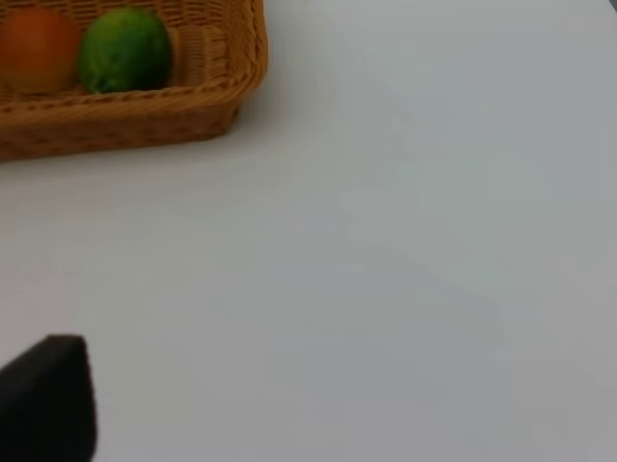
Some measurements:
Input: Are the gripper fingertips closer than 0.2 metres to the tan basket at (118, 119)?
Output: No.
